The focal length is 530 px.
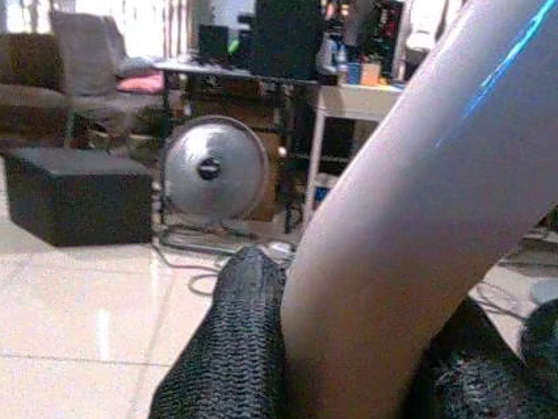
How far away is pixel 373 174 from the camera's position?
64 millimetres

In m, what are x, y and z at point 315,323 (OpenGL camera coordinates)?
(0.005, -0.014, -0.067)

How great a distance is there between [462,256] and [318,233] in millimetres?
18

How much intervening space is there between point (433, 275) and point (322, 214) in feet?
0.055

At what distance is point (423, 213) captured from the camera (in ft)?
0.197

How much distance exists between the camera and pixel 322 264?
0.066m

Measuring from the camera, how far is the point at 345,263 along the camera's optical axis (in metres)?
0.063

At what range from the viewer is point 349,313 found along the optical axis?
0.209ft

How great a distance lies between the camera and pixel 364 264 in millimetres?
62

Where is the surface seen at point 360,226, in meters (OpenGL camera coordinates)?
(0.010, -0.002, -0.063)

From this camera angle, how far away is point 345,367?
0.217 ft

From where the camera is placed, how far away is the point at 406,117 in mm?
64

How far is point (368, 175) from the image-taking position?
0.065m

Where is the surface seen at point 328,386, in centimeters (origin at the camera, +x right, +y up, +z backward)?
(0.6, -2.3, -6.8)
